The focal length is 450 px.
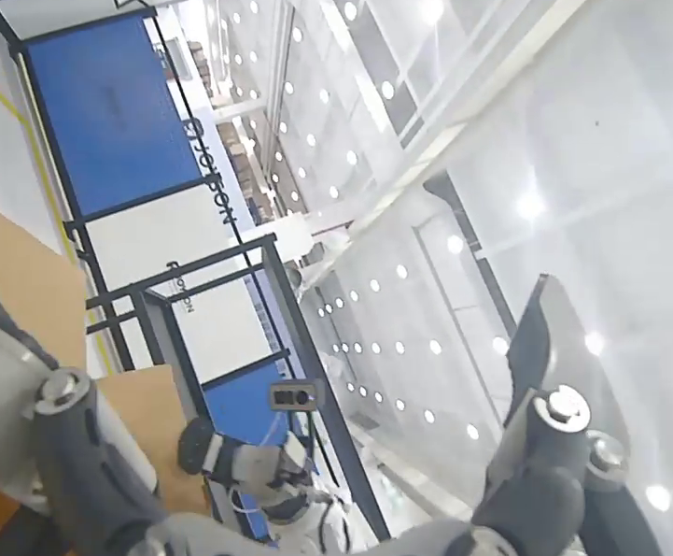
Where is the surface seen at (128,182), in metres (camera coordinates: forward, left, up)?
(3.028, 1.453, 0.664)

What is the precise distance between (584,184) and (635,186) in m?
0.469

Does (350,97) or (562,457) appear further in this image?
(350,97)

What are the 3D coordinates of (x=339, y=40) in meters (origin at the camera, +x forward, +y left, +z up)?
(5.510, -0.038, 2.994)

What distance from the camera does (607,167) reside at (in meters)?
4.544

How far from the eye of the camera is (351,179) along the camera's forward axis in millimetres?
6656

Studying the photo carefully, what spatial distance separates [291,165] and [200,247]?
12.758ft

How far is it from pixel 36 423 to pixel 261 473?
42.5cm

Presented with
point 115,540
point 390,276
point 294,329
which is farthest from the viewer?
point 390,276

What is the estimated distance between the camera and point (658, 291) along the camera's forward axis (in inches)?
176.18

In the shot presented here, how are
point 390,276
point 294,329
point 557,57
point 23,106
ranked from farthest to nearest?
point 390,276
point 557,57
point 23,106
point 294,329

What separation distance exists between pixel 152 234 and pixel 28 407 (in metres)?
3.205

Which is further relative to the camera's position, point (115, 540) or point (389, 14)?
point (389, 14)

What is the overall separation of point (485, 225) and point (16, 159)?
5075 mm

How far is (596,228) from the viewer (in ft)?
15.626

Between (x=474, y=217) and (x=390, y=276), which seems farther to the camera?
(x=390, y=276)

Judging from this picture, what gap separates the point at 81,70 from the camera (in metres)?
3.064

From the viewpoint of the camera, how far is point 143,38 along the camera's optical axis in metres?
3.178

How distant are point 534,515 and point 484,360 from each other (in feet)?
21.366

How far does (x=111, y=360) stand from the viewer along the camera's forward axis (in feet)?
9.790

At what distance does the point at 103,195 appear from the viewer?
2.987m

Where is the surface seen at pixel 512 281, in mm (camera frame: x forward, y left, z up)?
(5688, -2219, -46)

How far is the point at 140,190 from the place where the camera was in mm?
3037
